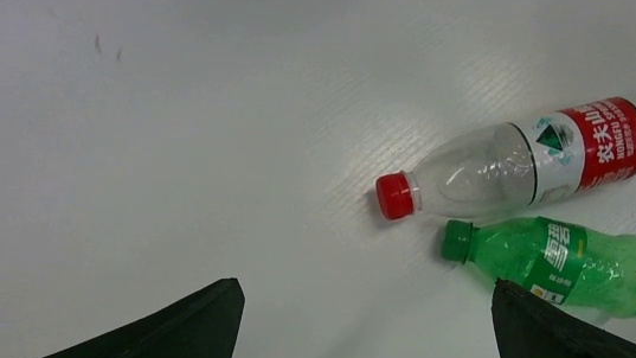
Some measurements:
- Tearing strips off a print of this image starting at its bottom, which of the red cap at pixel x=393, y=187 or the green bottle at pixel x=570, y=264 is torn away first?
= the green bottle
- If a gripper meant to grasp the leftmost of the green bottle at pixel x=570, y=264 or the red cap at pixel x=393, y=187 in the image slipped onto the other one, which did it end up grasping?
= the green bottle
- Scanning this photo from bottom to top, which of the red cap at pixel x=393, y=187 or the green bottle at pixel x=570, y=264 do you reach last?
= the red cap
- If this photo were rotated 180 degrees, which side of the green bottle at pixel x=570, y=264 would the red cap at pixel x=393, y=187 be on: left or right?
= right
